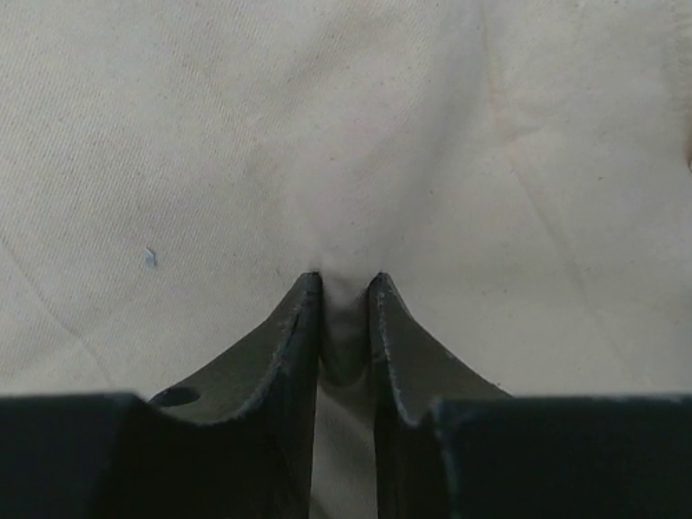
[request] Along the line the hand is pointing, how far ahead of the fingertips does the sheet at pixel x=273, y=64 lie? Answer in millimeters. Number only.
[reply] 44
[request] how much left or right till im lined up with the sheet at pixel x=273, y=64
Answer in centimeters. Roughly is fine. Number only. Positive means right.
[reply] -2
